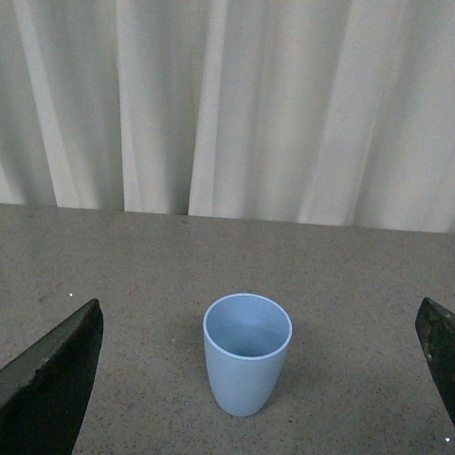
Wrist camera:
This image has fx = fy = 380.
- Which direction along the image's vertical axis must the gripper shift to point at the blue cup at (245,326)?
= down
- I'd like the distance from the camera to the blue cup at (245,326). In cm, please. Number only.
= 38.1
